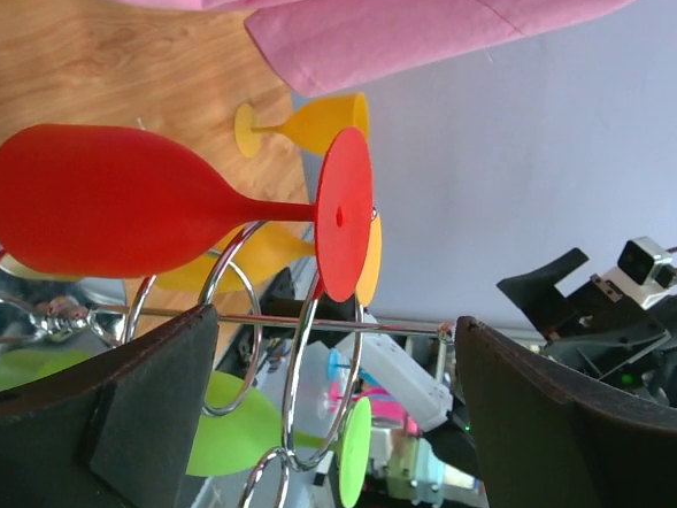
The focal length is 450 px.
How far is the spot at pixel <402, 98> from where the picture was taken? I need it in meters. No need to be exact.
Measured from the camera, the spot at pixel <402, 98> is 0.78 m away.
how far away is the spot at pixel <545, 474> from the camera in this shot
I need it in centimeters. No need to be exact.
Looking through the camera, the spot at pixel <545, 474> is about 8 cm away.
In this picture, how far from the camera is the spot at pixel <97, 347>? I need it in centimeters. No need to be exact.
The spot at pixel <97, 347> is at a depth of 37 cm.
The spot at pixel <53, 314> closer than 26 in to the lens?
Yes
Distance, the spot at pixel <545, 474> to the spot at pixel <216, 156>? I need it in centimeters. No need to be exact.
Measured point to point, the spot at pixel <545, 474> and the spot at pixel <216, 156> are 54 cm apart.
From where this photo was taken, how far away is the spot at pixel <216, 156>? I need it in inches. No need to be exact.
From the viewpoint of this photo, the spot at pixel <216, 156> is 22 in away.
